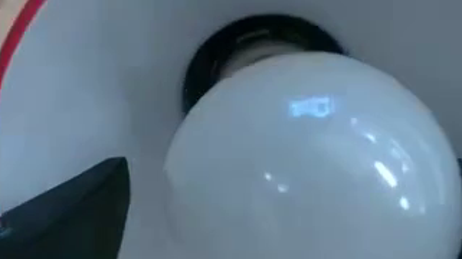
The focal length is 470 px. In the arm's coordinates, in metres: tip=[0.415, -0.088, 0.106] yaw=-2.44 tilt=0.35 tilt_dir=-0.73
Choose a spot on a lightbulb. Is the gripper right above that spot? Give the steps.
Lightbulb: pixel (311, 202)
Spot straight below the gripper: (284, 175)
Error right in the picture ~ 0.004 m
Error up in the picture ~ 0.000 m
Picture right, in the arm's axes = (cos(yaw), sin(yaw)) = (cos(-2.44), sin(-2.44)) = (-0.764, -0.645)
Picture up, in the arm's axes = (-sin(yaw), cos(yaw)) = (0.645, -0.764)
Move = error right * picture right + error up * picture up = 0.004 * (-0.764, -0.645) + 0.000 * (0.645, -0.764) = (-0.003, -0.003) m
New position = tip + move = (0.415, -0.088) + (-0.003, -0.003) = (0.412, -0.091) m
Length of the move = sqrt((-0.003)**2 + (-0.003)**2) = 0.004 m
Lined up (within 0.02 m)? 0.004 < 0.02, so yes
